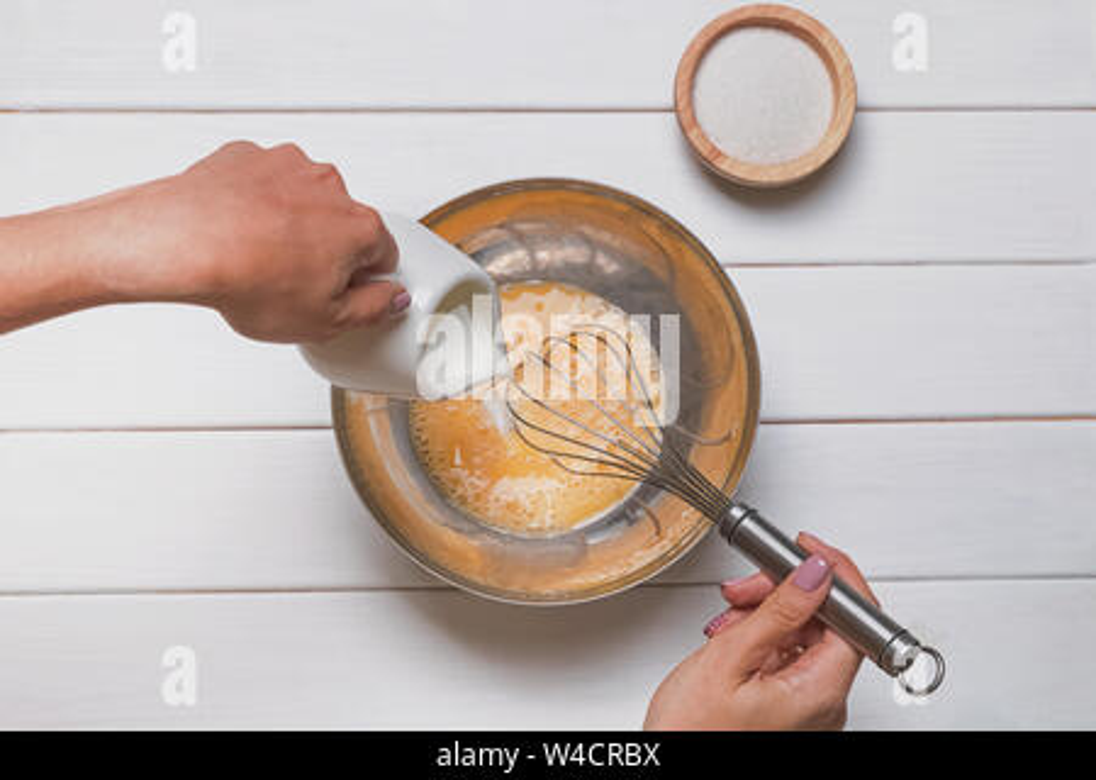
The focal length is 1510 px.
Q: How long is the whisk at column 668, row 466, measured along its longest visible side, in mm?
A: 280
Q: Measure the width of the bowl rim at column 727, row 486 from the image. Answer in mm.
A: 212
Q: What length does the whisk metal handle at column 836, row 603 have, in mm?
A: 124
Q: How wide is the metal mixing bowl at column 634, row 286, so I know how far to open the claw, in mm?
A: 220
Q: Verify: width of the white ceramic jug at column 425, row 330 > 50 millimetres?
A: yes
